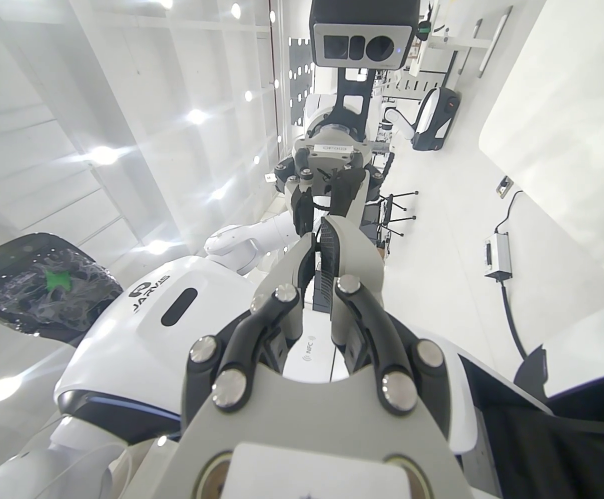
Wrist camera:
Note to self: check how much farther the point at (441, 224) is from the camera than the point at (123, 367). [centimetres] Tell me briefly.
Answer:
Roughly 188 cm.
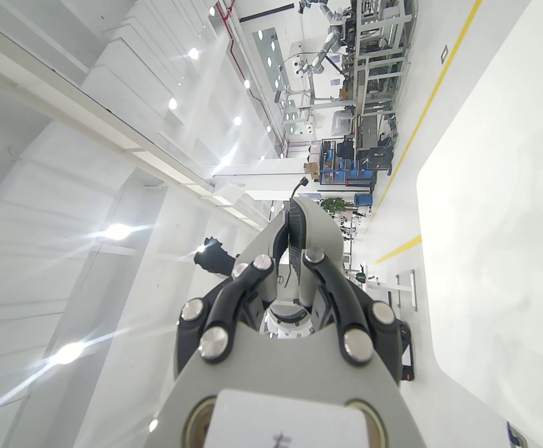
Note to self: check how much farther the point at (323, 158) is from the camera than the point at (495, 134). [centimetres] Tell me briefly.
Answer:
Roughly 482 cm.
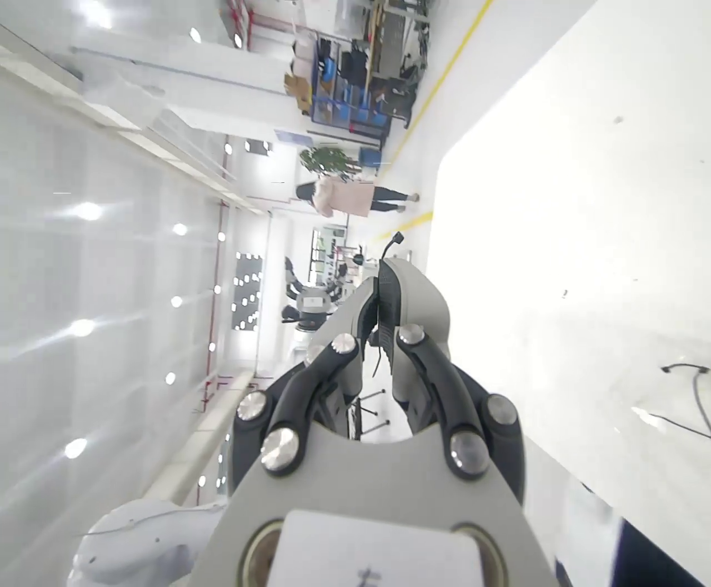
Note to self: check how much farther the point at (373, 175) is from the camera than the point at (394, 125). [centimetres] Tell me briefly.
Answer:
Roughly 115 cm.
